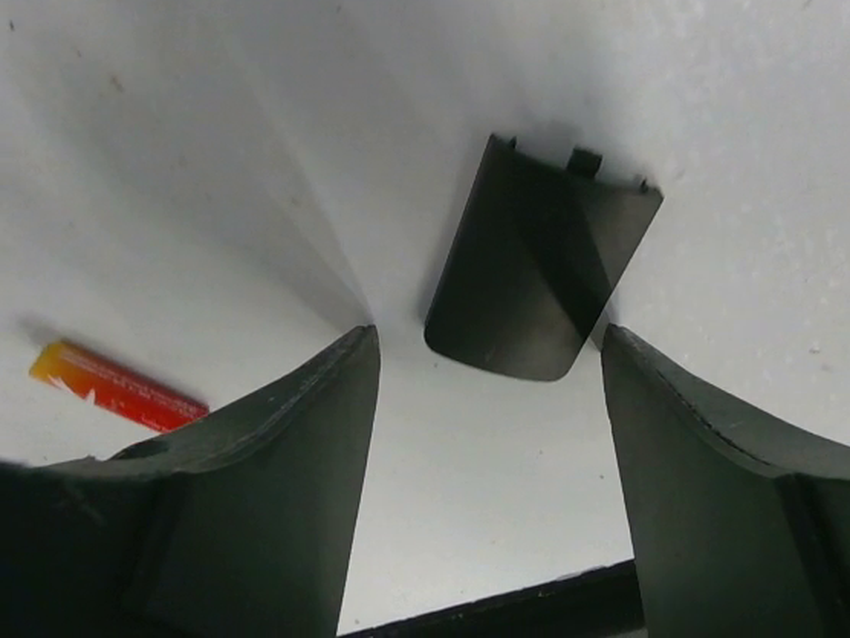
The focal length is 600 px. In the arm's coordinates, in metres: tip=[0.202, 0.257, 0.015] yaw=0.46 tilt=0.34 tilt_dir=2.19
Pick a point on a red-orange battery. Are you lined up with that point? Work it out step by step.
Red-orange battery: at (72, 369)
Spot straight below the gripper: (490, 343)
Gap right in the picture: about -0.105 m
Gap up in the picture: about -0.005 m
Picture right, in the arm's axes = (cos(yaw), sin(yaw)) = (cos(0.46), sin(0.46)) = (0.896, 0.444)
Picture up, in the arm's axes = (-sin(yaw), cos(yaw)) = (-0.444, 0.896)
Move = gap right * picture right + gap up * picture up = -0.105 * (0.896, 0.444) + (-0.005) * (-0.444, 0.896) = (-0.092, -0.051) m
Target = tip + move = (0.202, 0.257) + (-0.092, -0.051) = (0.110, 0.206) m
Length of the move = sqrt((-0.092)^2 + (-0.051)^2) = 0.105 m
Lined up (within 0.02 m)? 0.105 >= 0.02, so no
